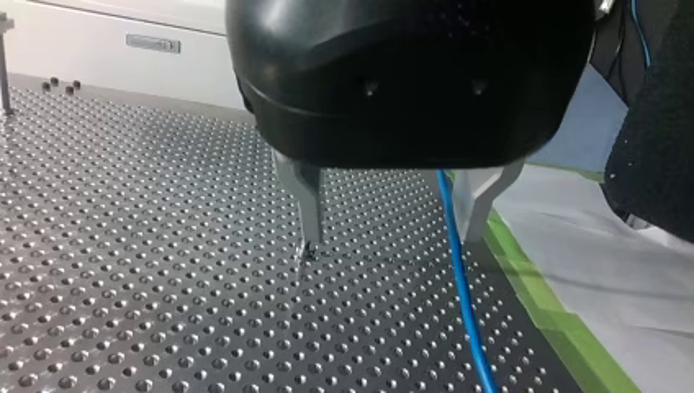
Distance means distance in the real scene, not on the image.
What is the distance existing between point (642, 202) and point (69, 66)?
1189 mm

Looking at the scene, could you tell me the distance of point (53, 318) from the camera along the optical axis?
31.5cm

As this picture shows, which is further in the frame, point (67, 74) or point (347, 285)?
point (67, 74)

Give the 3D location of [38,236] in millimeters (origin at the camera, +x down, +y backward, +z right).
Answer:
(19, -385, -243)

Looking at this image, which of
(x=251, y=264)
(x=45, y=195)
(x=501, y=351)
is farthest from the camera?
(x=45, y=195)

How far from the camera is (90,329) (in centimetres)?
31.4

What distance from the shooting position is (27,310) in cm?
31.8

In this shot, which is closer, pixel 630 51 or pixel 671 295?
pixel 671 295

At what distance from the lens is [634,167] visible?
2.529ft

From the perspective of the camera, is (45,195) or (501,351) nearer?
(501,351)

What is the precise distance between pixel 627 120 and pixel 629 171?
82 millimetres

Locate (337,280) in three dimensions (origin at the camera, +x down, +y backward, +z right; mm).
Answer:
(58, -415, -12)

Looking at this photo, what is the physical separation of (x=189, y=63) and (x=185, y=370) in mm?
1010

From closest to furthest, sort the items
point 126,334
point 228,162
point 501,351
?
point 126,334 → point 501,351 → point 228,162

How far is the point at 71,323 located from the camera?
1.032 feet

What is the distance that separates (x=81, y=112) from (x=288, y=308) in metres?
0.441

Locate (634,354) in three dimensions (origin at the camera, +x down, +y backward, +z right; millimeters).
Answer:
(118, -412, 232)

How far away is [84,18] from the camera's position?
1.089m

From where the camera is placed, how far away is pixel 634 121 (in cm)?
77.3

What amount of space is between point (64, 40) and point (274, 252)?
0.973 m

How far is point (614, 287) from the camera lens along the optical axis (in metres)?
0.523

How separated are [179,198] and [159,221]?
0.048 meters

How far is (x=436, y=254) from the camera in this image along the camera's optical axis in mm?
490
